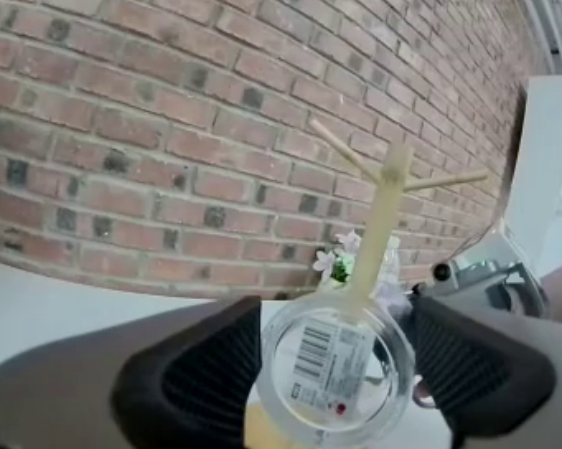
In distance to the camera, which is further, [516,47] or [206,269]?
[516,47]

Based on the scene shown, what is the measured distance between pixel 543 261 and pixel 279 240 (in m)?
1.309

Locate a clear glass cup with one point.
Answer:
[335,363]

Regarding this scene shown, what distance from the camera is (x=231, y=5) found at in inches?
14.13

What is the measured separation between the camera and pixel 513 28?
0.707 metres

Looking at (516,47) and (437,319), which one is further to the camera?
(516,47)

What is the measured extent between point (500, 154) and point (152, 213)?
142.6cm

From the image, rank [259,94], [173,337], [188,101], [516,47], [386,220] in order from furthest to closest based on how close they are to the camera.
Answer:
[516,47] → [259,94] → [188,101] → [386,220] → [173,337]

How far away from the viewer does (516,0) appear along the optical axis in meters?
0.667

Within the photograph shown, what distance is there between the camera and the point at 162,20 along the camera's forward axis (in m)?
0.334

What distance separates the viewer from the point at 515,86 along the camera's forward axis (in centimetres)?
83.0

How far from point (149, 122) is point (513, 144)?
5.351 feet

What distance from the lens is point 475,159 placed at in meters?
0.808

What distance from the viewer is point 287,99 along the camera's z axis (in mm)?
462

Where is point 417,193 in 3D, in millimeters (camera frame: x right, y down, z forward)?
(431, -89, 706)

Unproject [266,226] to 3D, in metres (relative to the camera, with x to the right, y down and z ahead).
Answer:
(-0.031, 0.005, 0.535)

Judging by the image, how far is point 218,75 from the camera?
40.1 centimetres

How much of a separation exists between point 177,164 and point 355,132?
15.52 inches
